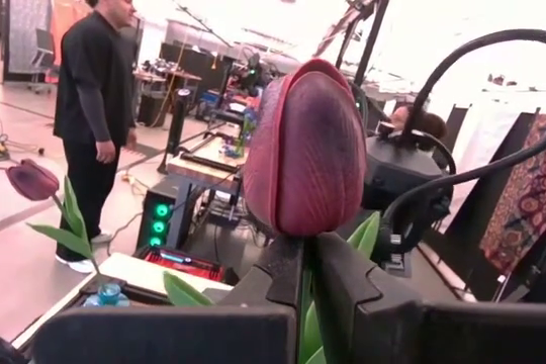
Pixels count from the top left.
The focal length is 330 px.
the dark red tulip at pixel (305,146)–the person at pixel (98,92) distance - 177.4cm.
estimated width of the dark red tulip at pixel (305,146) - 3.4cm.
more distant of the dark red tulip at pixel (305,146) / the person at pixel (98,92) - The person.
